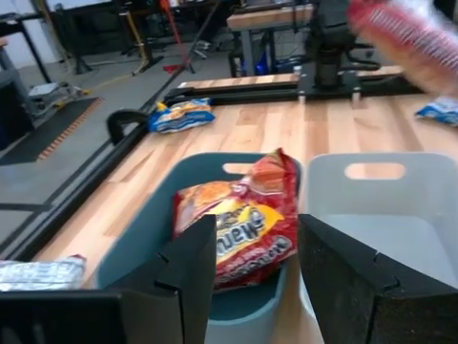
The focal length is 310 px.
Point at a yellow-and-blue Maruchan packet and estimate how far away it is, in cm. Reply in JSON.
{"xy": [189, 114], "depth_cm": 60.9}
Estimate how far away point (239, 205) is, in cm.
26.6
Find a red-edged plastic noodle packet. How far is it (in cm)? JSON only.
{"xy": [420, 41], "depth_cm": 26.4}
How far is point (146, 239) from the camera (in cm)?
31.4
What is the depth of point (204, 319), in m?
0.083
